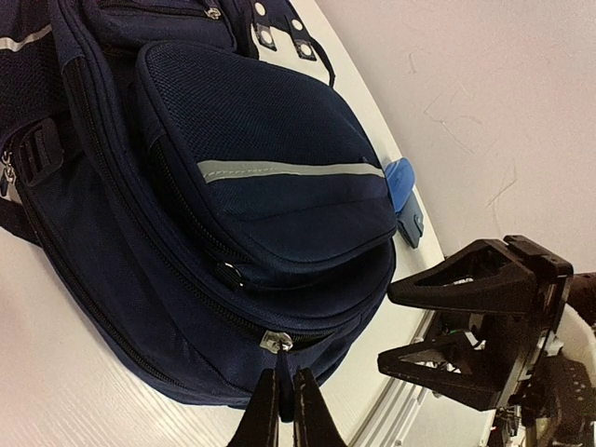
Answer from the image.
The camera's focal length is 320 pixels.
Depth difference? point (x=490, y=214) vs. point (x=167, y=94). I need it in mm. Approximately 479 mm.
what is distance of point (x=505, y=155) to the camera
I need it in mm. I'd say 545 mm.
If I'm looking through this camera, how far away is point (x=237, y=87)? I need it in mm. Approximately 160 mm.
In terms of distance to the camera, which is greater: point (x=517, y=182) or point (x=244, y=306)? Point (x=517, y=182).
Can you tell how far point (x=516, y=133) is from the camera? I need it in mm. It's 515 mm away.
